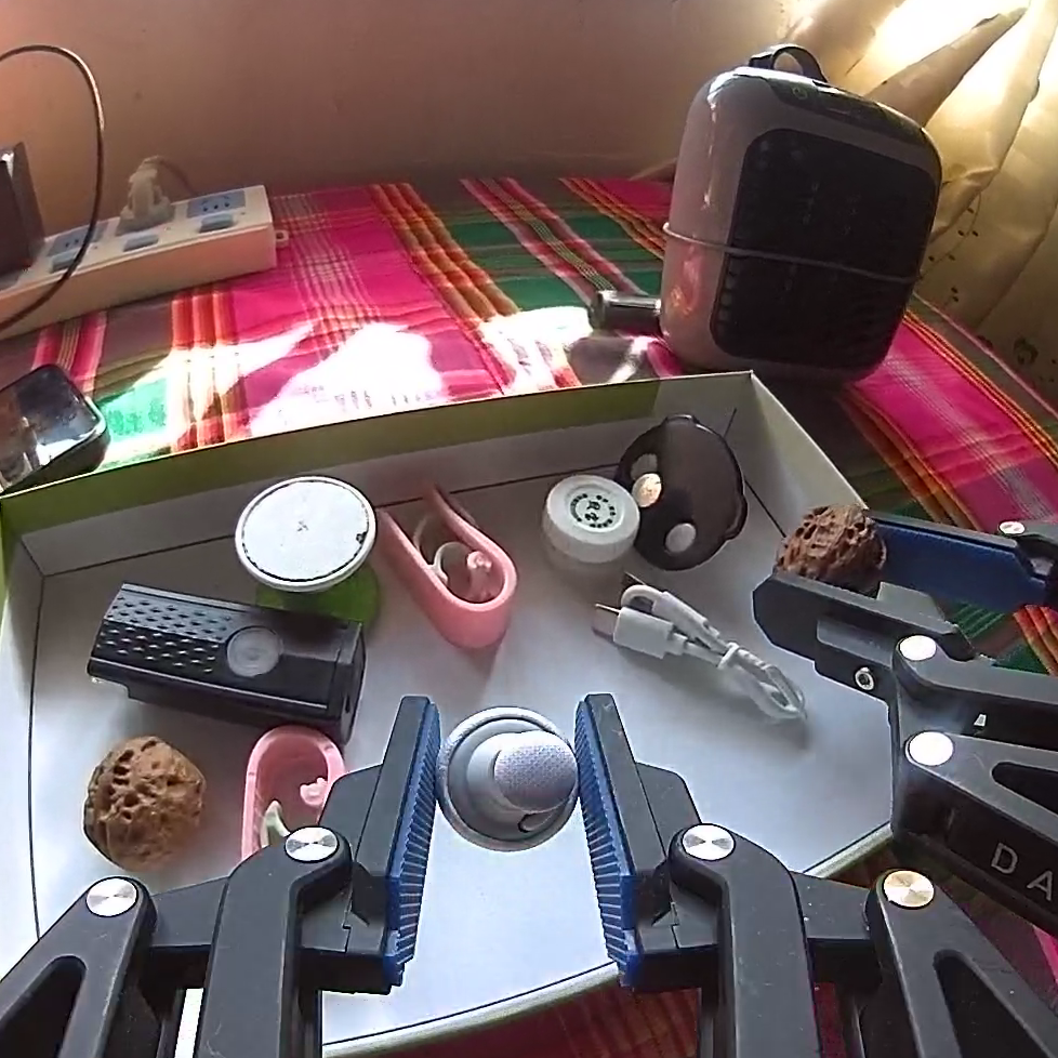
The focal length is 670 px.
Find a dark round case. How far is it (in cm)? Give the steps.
Position in the image: (682, 487)
Opposite edges: (639, 505), (741, 473)
Size in pixels = √((741 − 639)² + (505 − 473)²) = 107 px
Real size ≈ 3.1 cm
Depth = focal length × real size ÷ size in pixels = 670 × 3.1 ÷ 107 = 19.4 cm
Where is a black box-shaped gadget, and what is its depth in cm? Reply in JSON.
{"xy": [229, 655], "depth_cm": 13.9}
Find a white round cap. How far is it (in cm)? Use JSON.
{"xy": [587, 520], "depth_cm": 18.1}
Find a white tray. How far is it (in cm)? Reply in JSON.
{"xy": [8, 682], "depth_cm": 13.4}
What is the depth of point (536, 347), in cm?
26.8
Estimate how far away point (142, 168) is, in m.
0.287
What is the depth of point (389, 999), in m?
0.114
